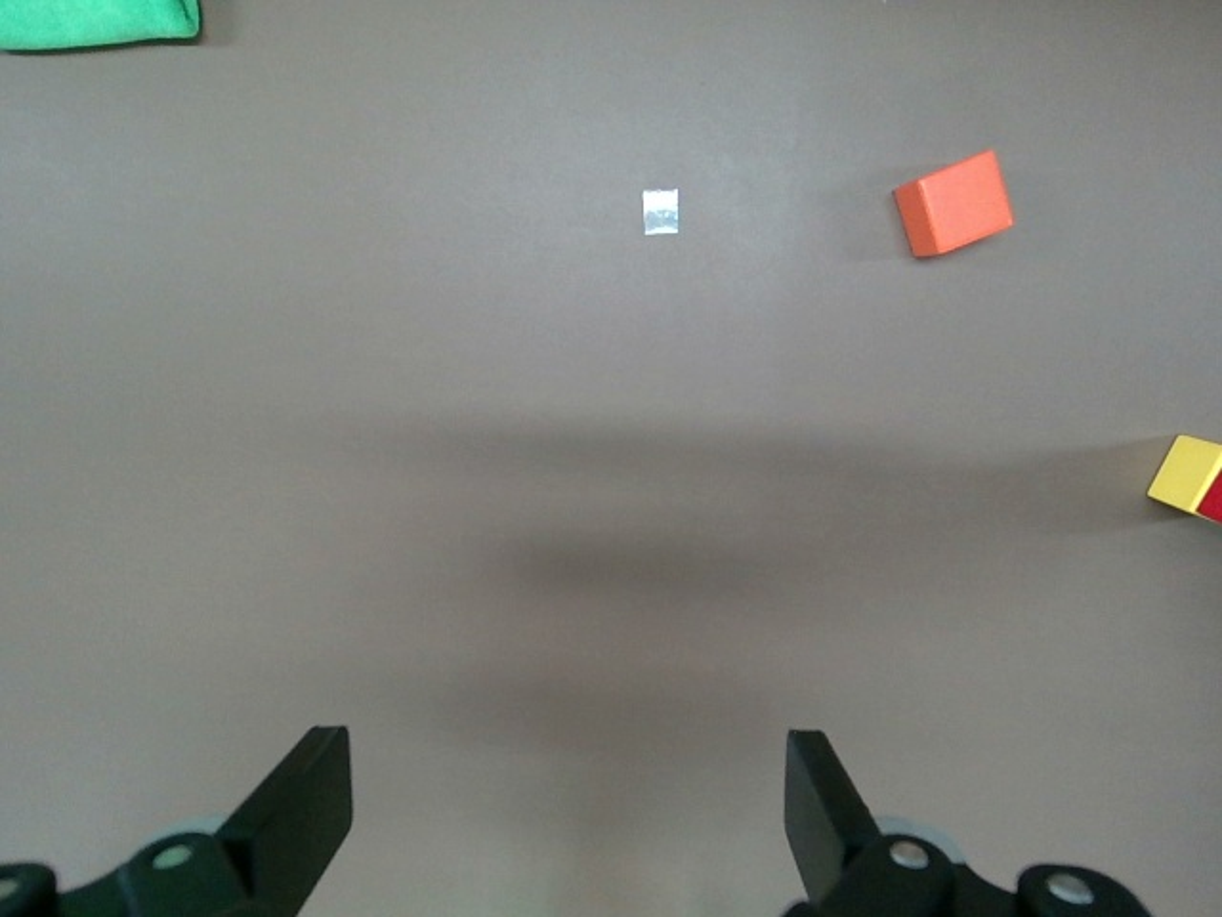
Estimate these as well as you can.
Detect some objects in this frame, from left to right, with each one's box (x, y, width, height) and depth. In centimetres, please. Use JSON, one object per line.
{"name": "silver square sticker", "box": [643, 189, 37, 46], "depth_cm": 51.9}
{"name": "orange block", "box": [894, 149, 120, 109], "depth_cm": 46.7}

